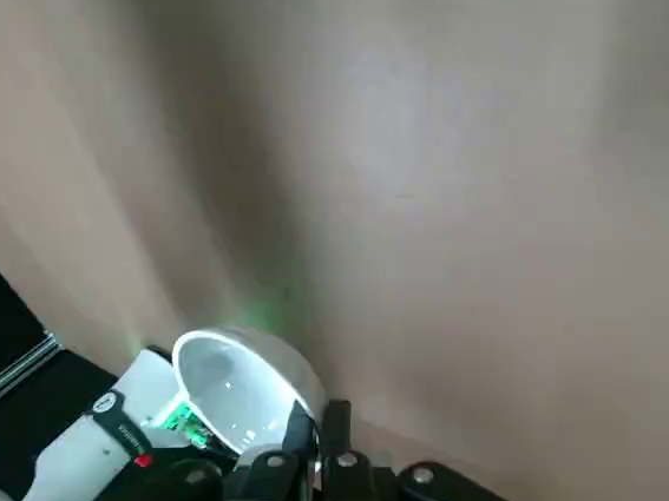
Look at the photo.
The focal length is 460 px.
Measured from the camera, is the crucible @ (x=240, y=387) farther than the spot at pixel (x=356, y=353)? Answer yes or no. no
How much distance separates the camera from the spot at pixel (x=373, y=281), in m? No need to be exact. 0.38 m
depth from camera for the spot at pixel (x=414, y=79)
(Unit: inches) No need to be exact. 10 in
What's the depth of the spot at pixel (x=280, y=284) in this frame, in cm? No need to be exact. 47 cm
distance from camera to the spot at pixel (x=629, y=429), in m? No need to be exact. 0.32 m
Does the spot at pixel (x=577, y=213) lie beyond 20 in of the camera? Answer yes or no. no
